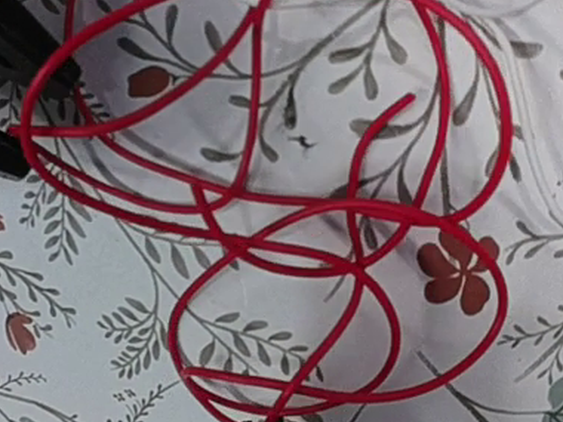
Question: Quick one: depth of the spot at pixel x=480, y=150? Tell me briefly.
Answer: Relative to the camera, the spot at pixel x=480, y=150 sits at a depth of 9.7 centimetres.

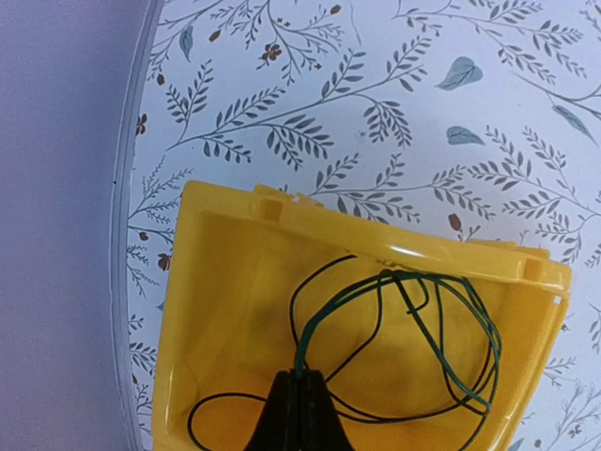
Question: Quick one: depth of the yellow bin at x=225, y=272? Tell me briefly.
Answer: Relative to the camera, the yellow bin at x=225, y=272 sits at a depth of 14.2 centimetres.

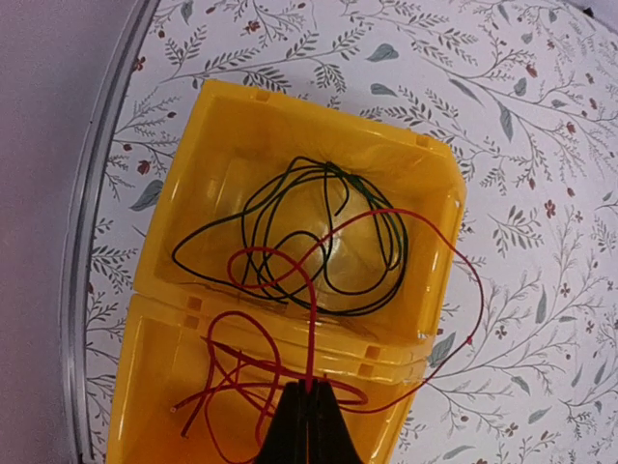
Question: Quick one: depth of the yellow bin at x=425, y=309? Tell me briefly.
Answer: Relative to the camera, the yellow bin at x=425, y=309 sits at a depth of 18.8 centimetres.

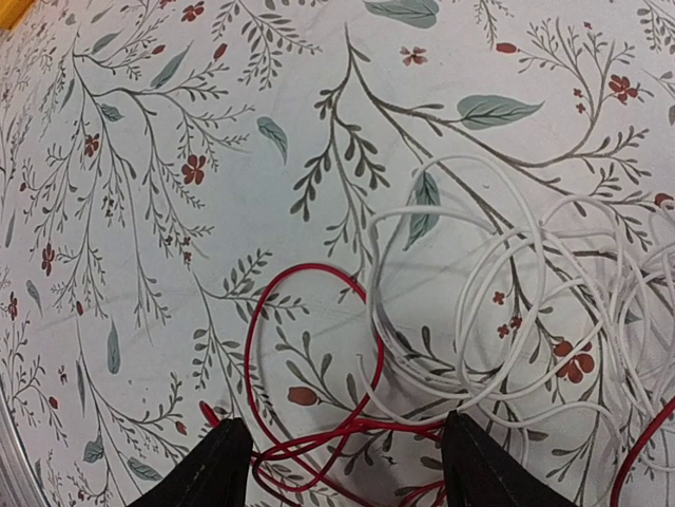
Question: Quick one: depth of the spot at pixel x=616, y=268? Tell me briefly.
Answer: Relative to the camera, the spot at pixel x=616, y=268 sits at a depth of 9.7 centimetres.

